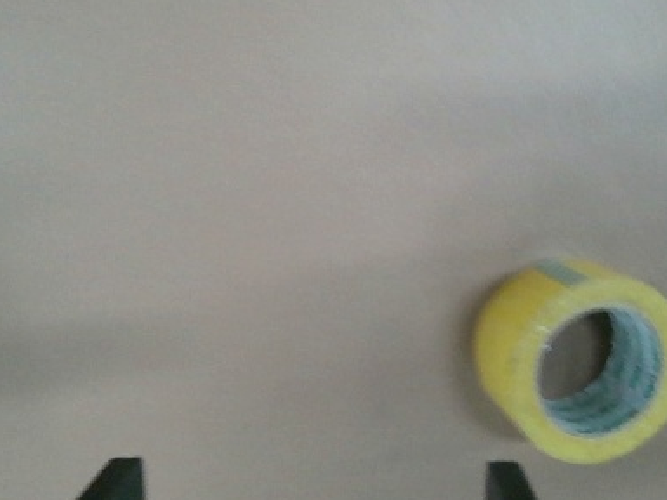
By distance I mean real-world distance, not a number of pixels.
Question: How far is the spot at pixel (315, 216) located from the spot at pixel (468, 280)?
Answer: That's roughly 97 mm.

Question: How far is the spot at pixel (221, 191) from where the picture was taken?
Answer: The camera is 355 mm from the spot at pixel (221, 191).

Question: Determine whether the spot at pixel (2, 466) is positioned at a distance of less than 900 mm from the camera. Write 1 for yes and 0 for no.
Answer: 1

Question: Depth of the spot at pixel (179, 419) from the viewer?
Answer: Somewhere near 376 mm.

Question: Distance of the spot at pixel (2, 466) relative to the spot at pixel (179, 419)?
Answer: Straight line: 95 mm.

Question: the depth at the spot at pixel (468, 280)?
Answer: That's 388 mm.

Question: What's the distance to the spot at pixel (101, 389) from the camera position?
Answer: The spot at pixel (101, 389) sits about 365 mm away.

Question: depth of the spot at pixel (502, 46)
Answer: 364 mm or so.

